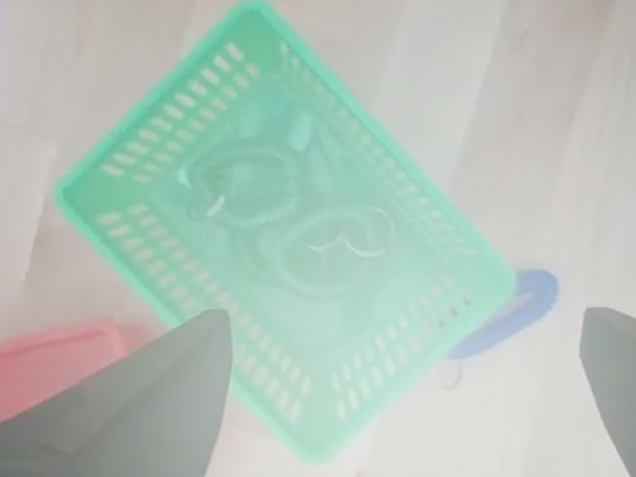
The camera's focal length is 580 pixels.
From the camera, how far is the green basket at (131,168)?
It's roughly 252 millimeters from the lens.

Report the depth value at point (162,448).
Depth: 79 millimeters.

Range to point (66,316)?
That's 293 millimeters.

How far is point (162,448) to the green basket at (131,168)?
Close to 192 millimeters.

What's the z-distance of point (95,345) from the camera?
I'd say 291 millimeters.

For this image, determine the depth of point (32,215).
290 millimeters or so.

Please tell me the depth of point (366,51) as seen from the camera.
271 millimeters from the camera.

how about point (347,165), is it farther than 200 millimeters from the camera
Yep

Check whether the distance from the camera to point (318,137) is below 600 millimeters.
Yep

